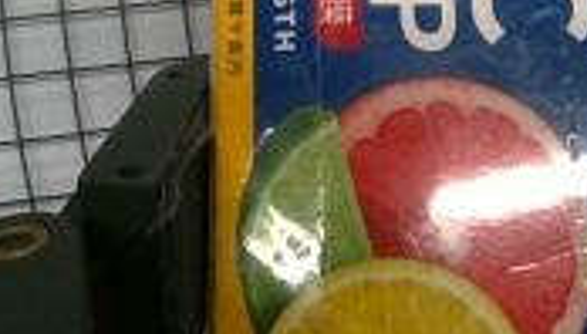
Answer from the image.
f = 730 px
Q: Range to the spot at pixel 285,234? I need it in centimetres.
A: It's roughly 8.5 cm from the lens.
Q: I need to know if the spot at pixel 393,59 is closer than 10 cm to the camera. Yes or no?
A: Yes.
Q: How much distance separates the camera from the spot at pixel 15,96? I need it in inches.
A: 6.9 in from the camera.
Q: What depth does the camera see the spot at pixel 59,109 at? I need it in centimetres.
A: Roughly 17.6 cm from the viewpoint.
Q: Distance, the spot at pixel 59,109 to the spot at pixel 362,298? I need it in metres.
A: Roughly 0.116 m.
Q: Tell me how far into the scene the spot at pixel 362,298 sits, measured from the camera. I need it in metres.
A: The camera is 0.083 m from the spot at pixel 362,298.
